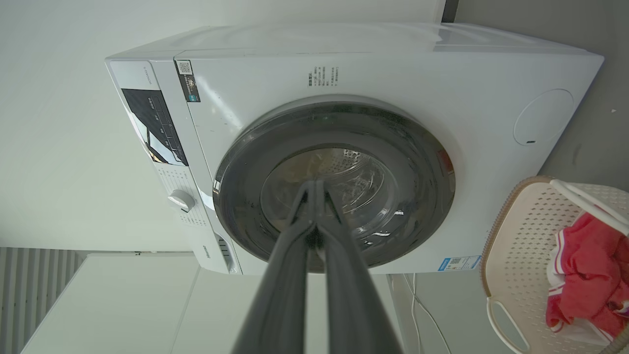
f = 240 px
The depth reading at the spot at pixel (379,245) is 60.7 centimetres.
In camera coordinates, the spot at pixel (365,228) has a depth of 63.8 centimetres.
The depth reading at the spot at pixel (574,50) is 39.8 centimetres.
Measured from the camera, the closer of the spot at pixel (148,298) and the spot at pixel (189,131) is the spot at pixel (189,131).
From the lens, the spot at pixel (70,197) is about 142.2 centimetres away.
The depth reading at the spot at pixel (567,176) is 46.9 centimetres.
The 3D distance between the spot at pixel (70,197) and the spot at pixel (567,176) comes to 221.1 centimetres.
